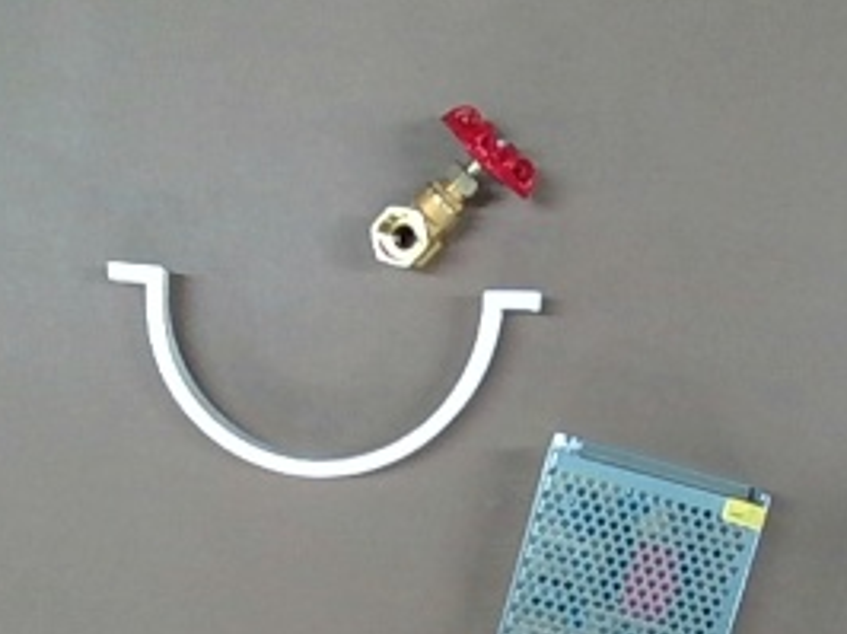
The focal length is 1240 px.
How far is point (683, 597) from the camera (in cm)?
55.6
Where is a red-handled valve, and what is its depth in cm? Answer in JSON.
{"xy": [412, 230], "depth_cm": 56.7}
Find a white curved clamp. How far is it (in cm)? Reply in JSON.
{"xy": [498, 304], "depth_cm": 55.8}
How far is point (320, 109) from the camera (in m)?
0.570
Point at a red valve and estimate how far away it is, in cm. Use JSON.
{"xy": [498, 154], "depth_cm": 53.0}
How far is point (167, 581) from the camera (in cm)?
60.0
